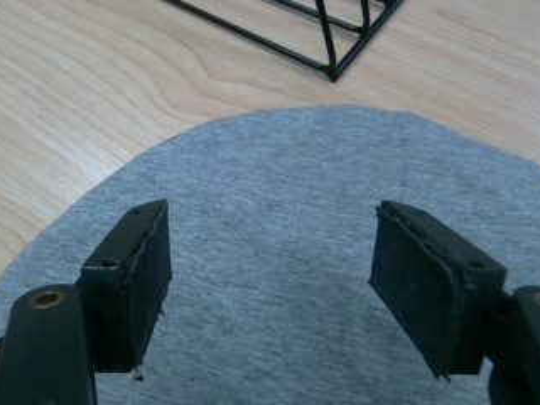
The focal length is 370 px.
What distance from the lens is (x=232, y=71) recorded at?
0.176m

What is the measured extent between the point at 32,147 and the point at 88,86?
0.040 metres

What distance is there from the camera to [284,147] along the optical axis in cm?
15.1

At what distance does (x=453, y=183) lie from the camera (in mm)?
145

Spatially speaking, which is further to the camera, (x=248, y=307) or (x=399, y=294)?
(x=248, y=307)

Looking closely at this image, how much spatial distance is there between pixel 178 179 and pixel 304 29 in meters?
0.109

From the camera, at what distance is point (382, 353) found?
0.117m

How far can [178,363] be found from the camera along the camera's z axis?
113mm

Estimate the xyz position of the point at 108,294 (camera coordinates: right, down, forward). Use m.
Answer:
(-0.029, 0.017, 0.064)

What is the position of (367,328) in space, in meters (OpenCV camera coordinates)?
(0.031, 0.040, 0.121)

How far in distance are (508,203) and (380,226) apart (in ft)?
0.246

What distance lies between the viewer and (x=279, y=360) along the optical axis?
11.5 cm

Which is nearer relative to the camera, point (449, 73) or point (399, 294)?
point (399, 294)

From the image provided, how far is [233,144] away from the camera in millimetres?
150

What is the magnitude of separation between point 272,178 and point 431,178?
0.061 meters

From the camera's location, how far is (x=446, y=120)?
166mm

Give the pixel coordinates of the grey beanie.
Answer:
(289, 228)

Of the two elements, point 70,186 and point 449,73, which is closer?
point 70,186
